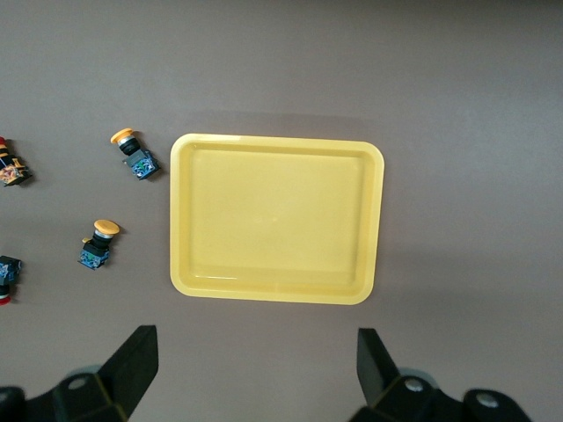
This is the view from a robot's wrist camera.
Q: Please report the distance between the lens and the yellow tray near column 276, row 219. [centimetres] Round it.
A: 57 centimetres from the camera.
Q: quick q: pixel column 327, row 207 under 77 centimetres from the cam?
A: Yes.
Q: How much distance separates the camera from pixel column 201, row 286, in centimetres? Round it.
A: Approximately 57 centimetres.
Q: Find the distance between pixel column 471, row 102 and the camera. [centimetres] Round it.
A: 54 centimetres from the camera.
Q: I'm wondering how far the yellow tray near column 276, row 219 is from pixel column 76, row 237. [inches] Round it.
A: 14 inches or so.
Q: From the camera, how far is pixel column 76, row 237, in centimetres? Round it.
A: Roughly 58 centimetres.
